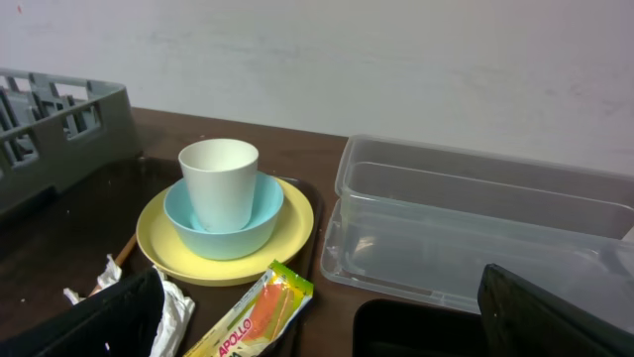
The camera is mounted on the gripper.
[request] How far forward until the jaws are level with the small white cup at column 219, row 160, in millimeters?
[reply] 248 millimeters
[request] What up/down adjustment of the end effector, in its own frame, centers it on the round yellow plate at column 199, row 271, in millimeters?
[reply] Down 134 millimeters
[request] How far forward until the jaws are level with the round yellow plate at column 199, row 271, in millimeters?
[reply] 165 millimeters
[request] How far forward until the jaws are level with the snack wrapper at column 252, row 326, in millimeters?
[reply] 104 millimeters
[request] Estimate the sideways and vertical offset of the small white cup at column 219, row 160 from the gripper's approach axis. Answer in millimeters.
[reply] Left 103 millimeters, then down 55 millimeters
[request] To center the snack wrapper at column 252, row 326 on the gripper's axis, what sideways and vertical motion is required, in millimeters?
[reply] Left 48 millimeters, then down 135 millimeters
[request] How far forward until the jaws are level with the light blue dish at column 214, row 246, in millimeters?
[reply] 174 millimeters
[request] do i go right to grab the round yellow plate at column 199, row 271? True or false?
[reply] False
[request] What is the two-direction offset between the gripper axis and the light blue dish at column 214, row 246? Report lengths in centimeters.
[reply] Left 9.4 centimeters, then down 11.2 centimeters
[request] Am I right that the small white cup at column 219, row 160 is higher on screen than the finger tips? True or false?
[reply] True
